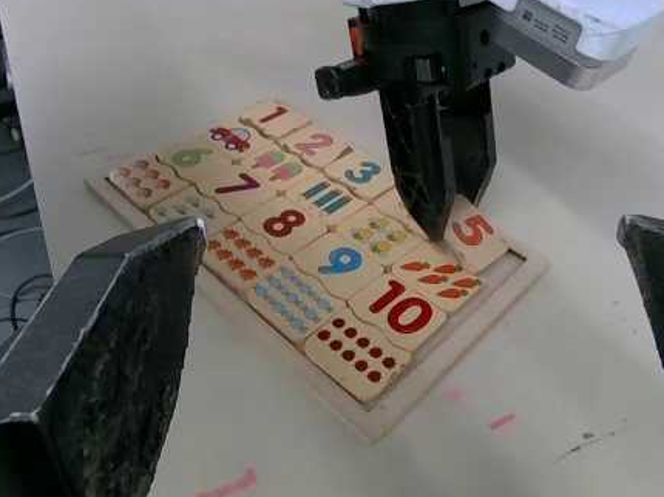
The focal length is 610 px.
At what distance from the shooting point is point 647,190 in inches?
12.85

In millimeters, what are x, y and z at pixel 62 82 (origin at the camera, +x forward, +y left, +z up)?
(383, 173, 107)

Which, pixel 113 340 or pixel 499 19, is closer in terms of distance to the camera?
pixel 113 340

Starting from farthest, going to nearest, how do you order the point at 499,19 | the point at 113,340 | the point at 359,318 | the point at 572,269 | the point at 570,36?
the point at 572,269 > the point at 359,318 > the point at 499,19 > the point at 570,36 > the point at 113,340

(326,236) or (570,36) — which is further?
(326,236)

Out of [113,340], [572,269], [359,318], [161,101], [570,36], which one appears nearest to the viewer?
[113,340]

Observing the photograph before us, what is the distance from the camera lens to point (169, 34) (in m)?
0.437

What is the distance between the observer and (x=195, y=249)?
10.1 cm

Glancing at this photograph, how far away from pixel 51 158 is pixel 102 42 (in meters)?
0.139

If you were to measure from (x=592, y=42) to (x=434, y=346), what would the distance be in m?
0.129

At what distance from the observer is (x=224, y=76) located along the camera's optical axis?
39.6cm

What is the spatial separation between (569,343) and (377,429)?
0.299 feet

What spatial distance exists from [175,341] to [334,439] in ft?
0.455

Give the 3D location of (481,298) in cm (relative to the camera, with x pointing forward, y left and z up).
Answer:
(26.3, -6.5, -2.2)

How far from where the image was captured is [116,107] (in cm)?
36.5

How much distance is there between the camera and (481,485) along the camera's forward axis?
0.676ft

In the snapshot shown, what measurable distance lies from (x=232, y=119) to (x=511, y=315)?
0.196 m

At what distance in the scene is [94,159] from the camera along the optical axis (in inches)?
12.85

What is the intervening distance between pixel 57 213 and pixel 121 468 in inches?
9.97

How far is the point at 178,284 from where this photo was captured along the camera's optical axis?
9.2 cm

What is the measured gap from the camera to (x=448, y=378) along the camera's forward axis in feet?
0.773

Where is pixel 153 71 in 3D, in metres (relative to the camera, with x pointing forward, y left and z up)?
(0.397, 0.119, 0.118)

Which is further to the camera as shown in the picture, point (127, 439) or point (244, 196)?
point (244, 196)
